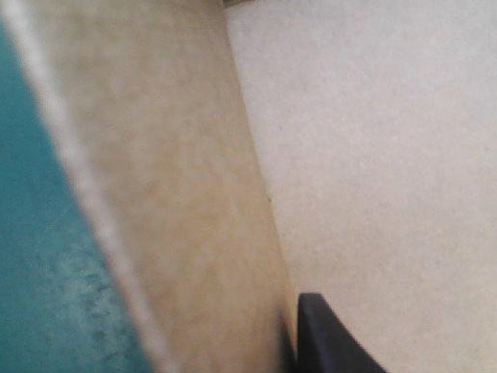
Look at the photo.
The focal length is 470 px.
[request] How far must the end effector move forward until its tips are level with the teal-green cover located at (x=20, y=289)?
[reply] Roughly 5.7 cm.
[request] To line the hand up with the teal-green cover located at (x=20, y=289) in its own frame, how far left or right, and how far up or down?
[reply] Left: 9.3 cm, down: 2.1 cm.
